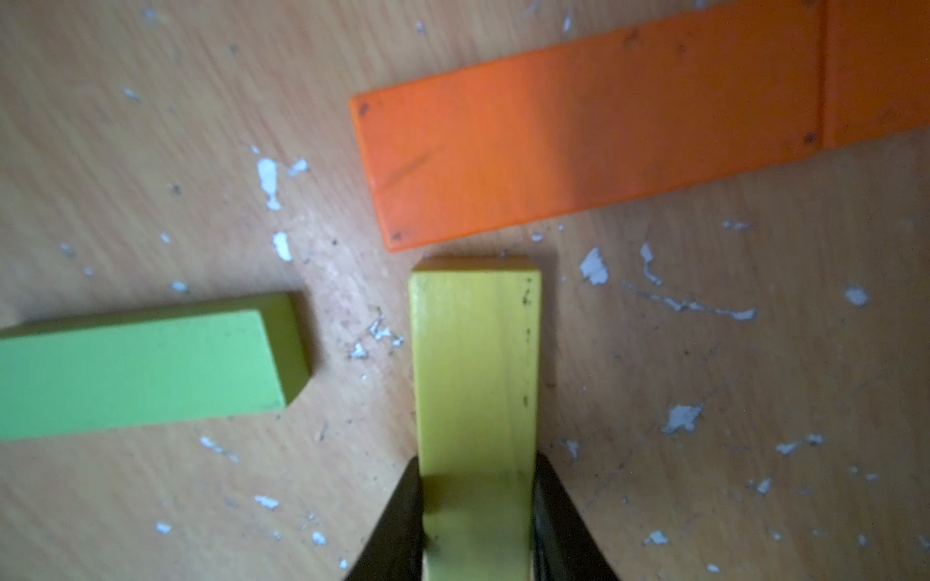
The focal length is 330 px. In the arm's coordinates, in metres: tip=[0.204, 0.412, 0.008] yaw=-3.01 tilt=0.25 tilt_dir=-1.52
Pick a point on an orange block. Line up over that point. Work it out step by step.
Orange block: at (580, 140)
Going straight down, the gripper lands at: (469, 474)
Gap right in the image ≈ 0.021 m
Gap up in the image ≈ 0.083 m
Image right, in the arm's axes = (cos(yaw), sin(yaw)) = (cos(-3.01), sin(-3.01)) = (-0.991, -0.131)
Image up, in the arm's axes = (-sin(yaw), cos(yaw)) = (0.131, -0.991)
Move = gap right · image right + gap up · image up = 0.021 · (-0.991, -0.131) + 0.083 · (0.131, -0.991) = (-0.010, -0.085) m
Target = tip + move = (0.204, 0.412) + (-0.010, -0.085) = (0.194, 0.327) m
Distance to move = √((-0.010)² + (-0.085)²) = 0.086 m
Lined up already (within 0.02 m)? 0.086 ≥ 0.02, so no
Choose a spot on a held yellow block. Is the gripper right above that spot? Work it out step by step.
Held yellow block: at (475, 363)
Going straight down, the gripper lands at: (469, 474)
Gap right in the image ≈ 0.000 m
Gap up in the image ≈ 0.039 m
Image right, in the arm's axes = (cos(yaw), sin(yaw)) = (cos(-3.01), sin(-3.01)) = (-0.991, -0.131)
Image up, in the arm's axes = (-sin(yaw), cos(yaw)) = (0.131, -0.991)
Move = gap right · image right + gap up · image up = 0.000 · (-0.991, -0.131) + 0.039 · (0.131, -0.991) = (0.005, -0.039) m
Target = tip + move = (0.204, 0.412) + (0.005, -0.039) = (0.209, 0.373) m
Distance to move = √(0.005² + (-0.039)²) = 0.039 m
Lined up (within 0.02 m)? 0.039 ≥ 0.02, so no
